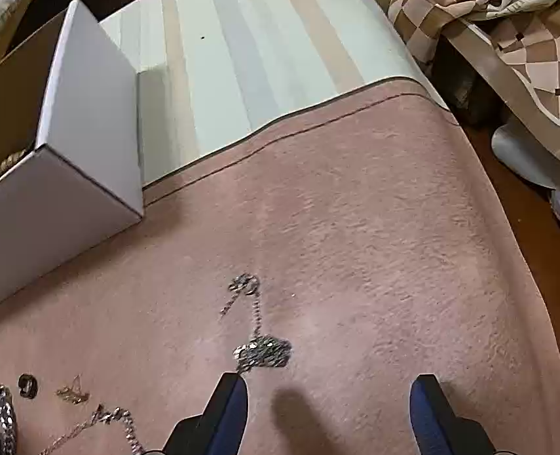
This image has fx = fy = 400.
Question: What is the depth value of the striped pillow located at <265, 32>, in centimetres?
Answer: 21.5 centimetres.

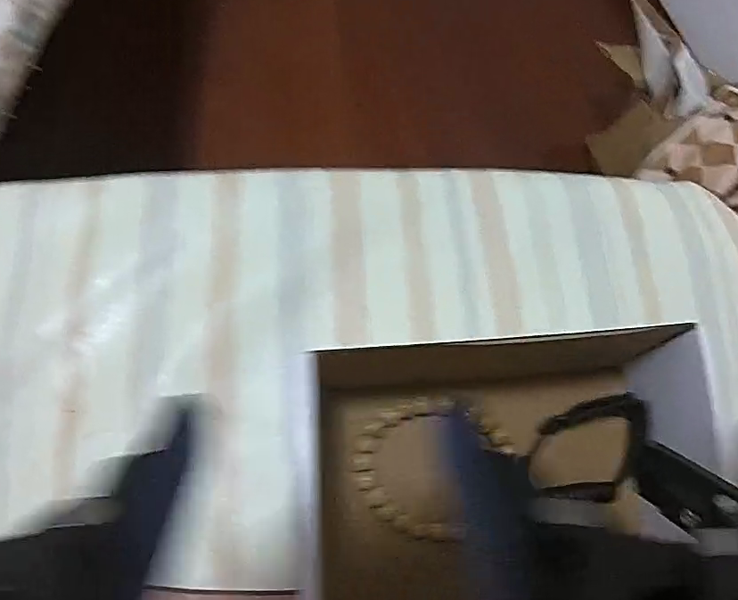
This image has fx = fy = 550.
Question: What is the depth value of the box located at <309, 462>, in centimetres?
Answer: 18.7 centimetres.

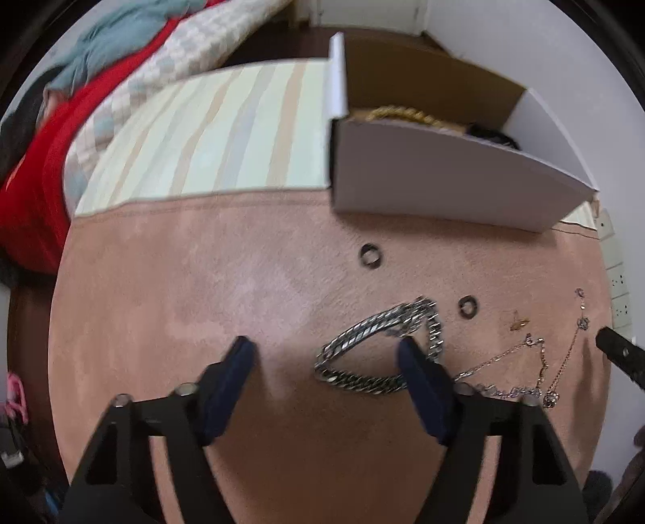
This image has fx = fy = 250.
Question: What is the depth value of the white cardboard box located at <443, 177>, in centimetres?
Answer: 10.6 centimetres.

